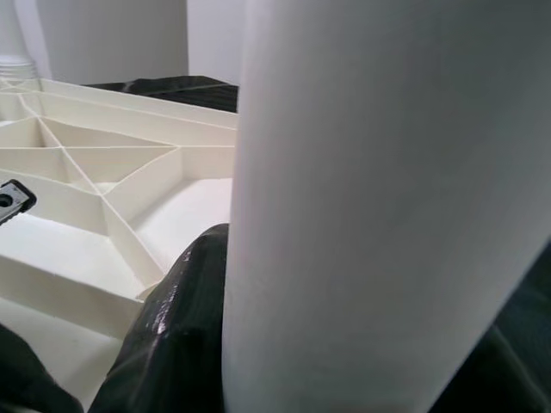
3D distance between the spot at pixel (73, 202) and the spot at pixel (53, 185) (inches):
0.7
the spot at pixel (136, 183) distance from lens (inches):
10.9
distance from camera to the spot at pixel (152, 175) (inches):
11.7
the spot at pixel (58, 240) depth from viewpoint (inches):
9.7
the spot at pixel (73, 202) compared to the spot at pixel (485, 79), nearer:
spot at pixel (485, 79)
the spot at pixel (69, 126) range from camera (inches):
13.4
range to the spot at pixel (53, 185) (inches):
9.6
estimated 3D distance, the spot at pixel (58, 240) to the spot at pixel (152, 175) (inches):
3.4
